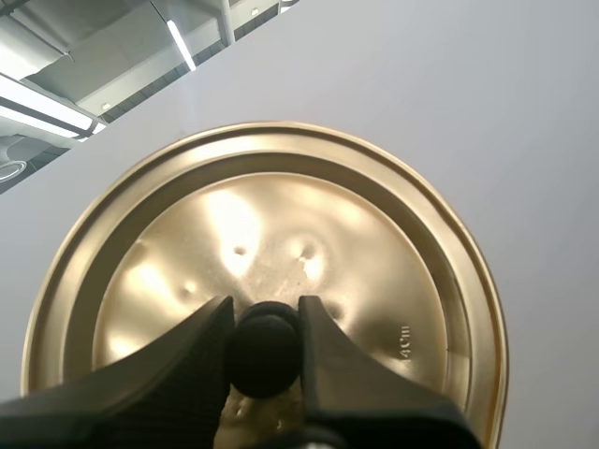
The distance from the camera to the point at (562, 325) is 25.6 cm.
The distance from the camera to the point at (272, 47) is 32.2 cm.
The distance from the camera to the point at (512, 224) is 27.3 cm.
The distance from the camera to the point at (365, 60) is 31.6 cm.
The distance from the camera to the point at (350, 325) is 13.8 cm.
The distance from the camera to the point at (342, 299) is 14.0 cm.
